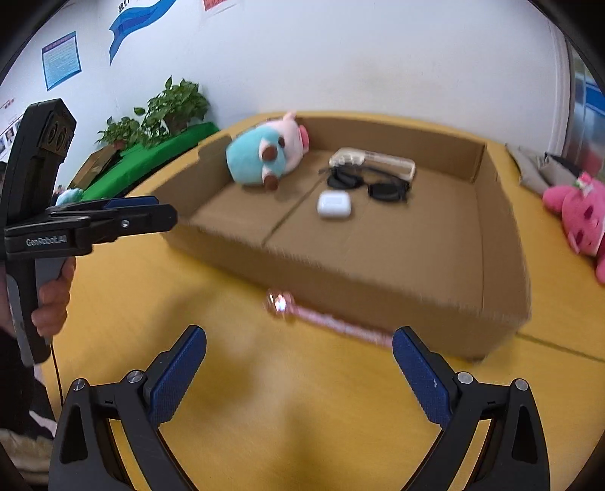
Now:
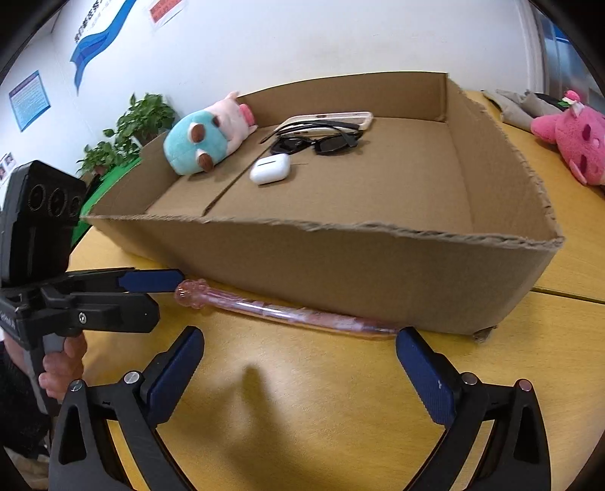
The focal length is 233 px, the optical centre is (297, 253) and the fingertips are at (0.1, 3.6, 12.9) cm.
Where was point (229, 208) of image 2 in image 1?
[297, 237]
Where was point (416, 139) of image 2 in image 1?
[450, 199]
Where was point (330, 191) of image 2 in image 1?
[383, 237]
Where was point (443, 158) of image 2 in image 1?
[468, 222]
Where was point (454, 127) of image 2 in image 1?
[480, 194]
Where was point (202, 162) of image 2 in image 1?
[268, 182]
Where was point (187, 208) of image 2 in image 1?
[249, 222]
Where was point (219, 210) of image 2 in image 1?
[287, 236]
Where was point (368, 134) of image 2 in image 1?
[413, 186]
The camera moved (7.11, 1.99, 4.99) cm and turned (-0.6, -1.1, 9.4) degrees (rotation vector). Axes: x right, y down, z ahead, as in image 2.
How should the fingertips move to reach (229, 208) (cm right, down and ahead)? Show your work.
Match in image 1: (297, 237)
Lens distortion: small
Without the rotation = (297, 237) rotated by (0.6, 1.1, -9.4) degrees = (299, 234)
Parallax in x = 299 − 229 = 70 px
Pixels from centre = 299 − 297 = 2 px
Depth = (focal length × move right − pixels from centre × move ahead) ÷ parallax = (233 × 7.11 − 2 × 4.99) ÷ 70 = (1656.63 − 9.98) ÷ 70 = 1646.65 ÷ 70 = 23.5 cm
Right of the camera ≈ -7.2 cm
Down from the camera ≈ -4.7 cm
From the fingertips = (right, down, depth) − fingertips = (-7.2, -4.7, 23.5) − (0.1, 3.6, 12.9) = (-7.3, -8.3, 10.6) cm
Between the fingers? no
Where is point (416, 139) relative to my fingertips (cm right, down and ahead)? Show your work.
Match in image 1: (450, 199)
Lens distortion: too large to triangulate
Estimated depth ≈ 23.3 cm
Right of the camera ≈ 14.6 cm
Down from the camera ≈ -14.0 cm
From the fingertips = (right, down, depth) − fingertips = (14.6, -14.0, 23.3) − (0.1, 3.6, 12.9) = (14.5, -17.6, 10.4) cm
Between the fingers? no
